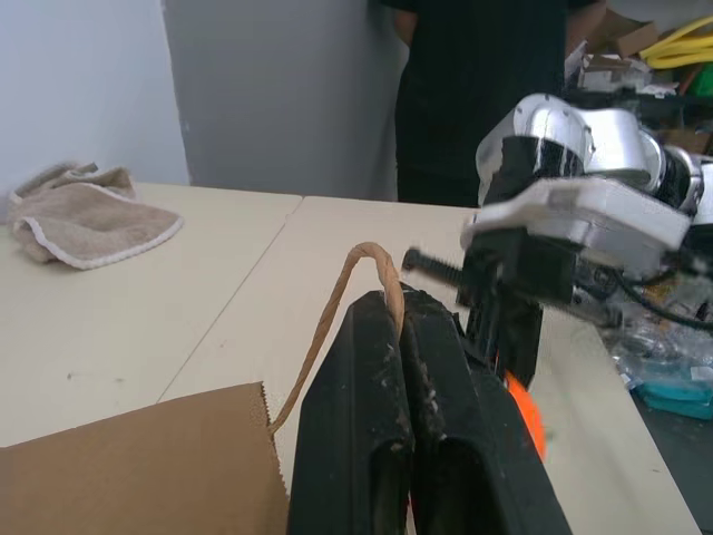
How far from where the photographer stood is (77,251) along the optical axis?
0.513 metres

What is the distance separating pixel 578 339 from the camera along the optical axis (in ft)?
1.342

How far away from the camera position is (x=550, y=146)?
25.5 cm

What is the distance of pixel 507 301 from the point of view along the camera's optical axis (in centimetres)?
22.7

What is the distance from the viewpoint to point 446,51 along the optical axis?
88.5 centimetres

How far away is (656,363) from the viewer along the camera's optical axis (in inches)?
40.15

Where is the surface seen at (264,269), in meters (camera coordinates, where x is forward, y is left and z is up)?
(0.518, 0.109, 0.001)

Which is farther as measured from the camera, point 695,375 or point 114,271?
point 695,375

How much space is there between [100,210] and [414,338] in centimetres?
63.8

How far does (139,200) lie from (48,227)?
0.179 m

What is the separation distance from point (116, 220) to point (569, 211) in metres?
0.587

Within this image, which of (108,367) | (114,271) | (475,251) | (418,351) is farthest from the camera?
(114,271)

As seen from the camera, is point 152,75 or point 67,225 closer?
point 67,225

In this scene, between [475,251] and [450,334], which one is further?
[475,251]

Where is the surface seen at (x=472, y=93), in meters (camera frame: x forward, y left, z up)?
(0.893, -0.236, 0.363)

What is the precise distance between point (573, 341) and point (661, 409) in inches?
32.39

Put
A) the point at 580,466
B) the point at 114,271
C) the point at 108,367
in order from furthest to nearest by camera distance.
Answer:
the point at 114,271
the point at 108,367
the point at 580,466

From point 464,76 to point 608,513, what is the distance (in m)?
0.828

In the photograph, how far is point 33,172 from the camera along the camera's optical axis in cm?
63.3

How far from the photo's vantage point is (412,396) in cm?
6.3

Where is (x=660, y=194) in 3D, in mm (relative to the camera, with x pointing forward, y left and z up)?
(303, -211, 53)

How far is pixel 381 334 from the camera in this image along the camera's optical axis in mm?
69

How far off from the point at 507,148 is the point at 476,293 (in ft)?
0.314
